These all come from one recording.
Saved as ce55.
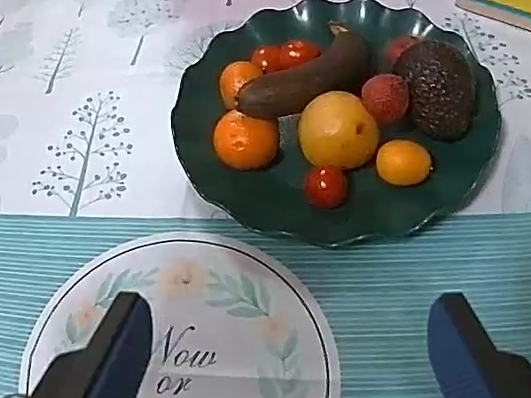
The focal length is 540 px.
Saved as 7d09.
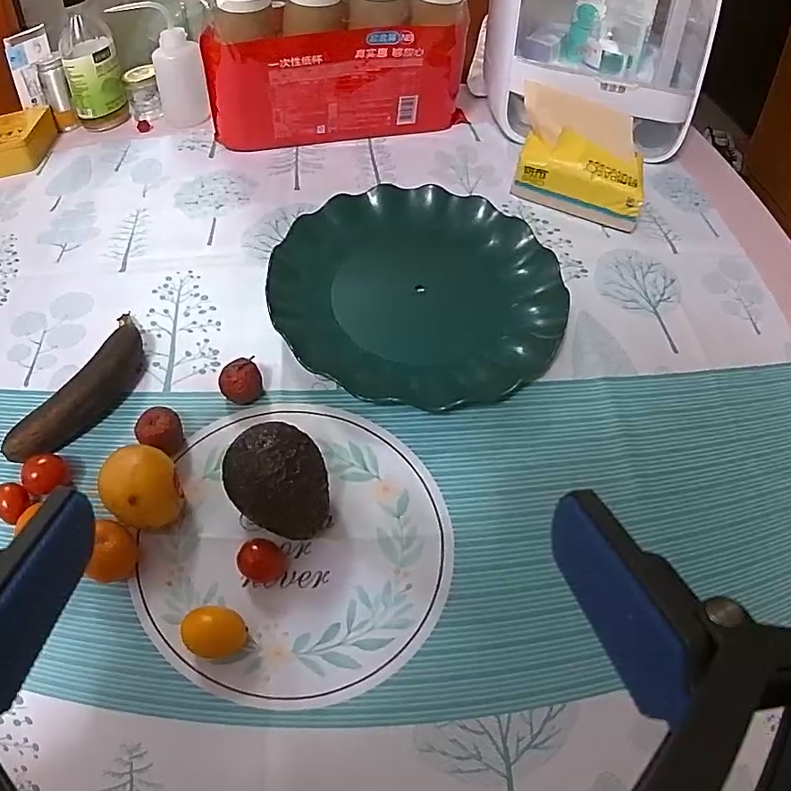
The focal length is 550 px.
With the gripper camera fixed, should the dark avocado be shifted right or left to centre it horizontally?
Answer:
right
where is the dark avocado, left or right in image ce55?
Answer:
right
